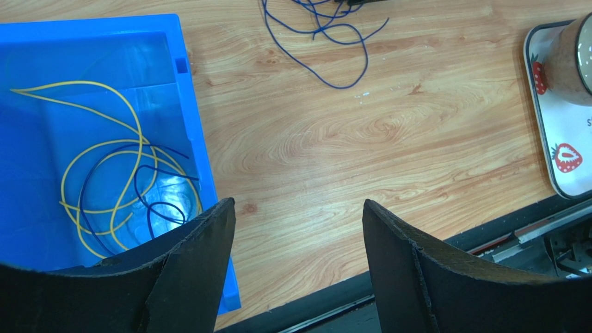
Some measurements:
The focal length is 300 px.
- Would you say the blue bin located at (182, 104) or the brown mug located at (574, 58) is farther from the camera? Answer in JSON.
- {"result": "brown mug"}
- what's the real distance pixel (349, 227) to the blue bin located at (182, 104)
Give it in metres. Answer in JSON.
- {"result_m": 0.240}
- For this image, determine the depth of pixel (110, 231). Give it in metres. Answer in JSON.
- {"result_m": 0.285}
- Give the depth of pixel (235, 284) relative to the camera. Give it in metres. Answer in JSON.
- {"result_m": 0.216}
